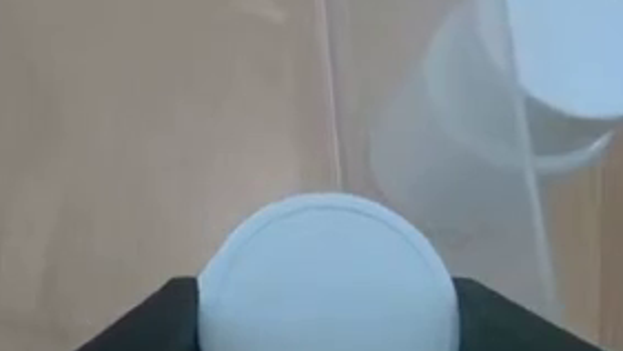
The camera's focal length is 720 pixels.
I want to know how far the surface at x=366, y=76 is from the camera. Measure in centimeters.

Maybe 20.1 centimeters.

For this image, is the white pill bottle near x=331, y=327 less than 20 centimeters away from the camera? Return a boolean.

True

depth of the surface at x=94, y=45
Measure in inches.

It's roughly 7.5 inches from the lens.

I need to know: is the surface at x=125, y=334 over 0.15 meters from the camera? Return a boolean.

False

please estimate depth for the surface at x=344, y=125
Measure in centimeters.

Roughly 19.5 centimeters.

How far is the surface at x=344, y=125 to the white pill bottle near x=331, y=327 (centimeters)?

Approximately 10.3 centimeters.

